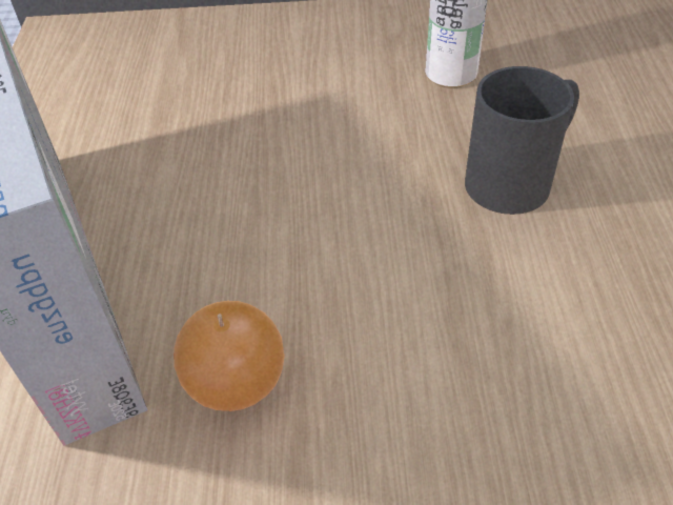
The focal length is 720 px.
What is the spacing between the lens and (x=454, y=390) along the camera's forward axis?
495 millimetres

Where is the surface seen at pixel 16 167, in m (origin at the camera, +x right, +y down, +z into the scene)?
(-0.162, -0.043, 0.357)

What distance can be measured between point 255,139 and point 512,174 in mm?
250

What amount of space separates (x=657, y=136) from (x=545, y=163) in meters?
0.168

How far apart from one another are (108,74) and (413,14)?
13.79 inches

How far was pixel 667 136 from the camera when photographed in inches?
26.28

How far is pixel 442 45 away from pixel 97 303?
441 millimetres

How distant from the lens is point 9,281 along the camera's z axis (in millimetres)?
362

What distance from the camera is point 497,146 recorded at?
561 millimetres

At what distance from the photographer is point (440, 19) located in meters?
0.676

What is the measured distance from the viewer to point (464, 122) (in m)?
0.691

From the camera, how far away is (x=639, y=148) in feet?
2.155

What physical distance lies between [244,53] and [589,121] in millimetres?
369

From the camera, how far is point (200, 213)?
2.034 feet

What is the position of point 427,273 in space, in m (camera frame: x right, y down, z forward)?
(0.072, 0.016, 0.566)

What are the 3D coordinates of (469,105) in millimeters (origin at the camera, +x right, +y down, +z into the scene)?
(131, -145, 709)

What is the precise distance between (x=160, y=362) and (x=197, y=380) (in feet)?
0.264

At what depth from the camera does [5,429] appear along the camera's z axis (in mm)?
484
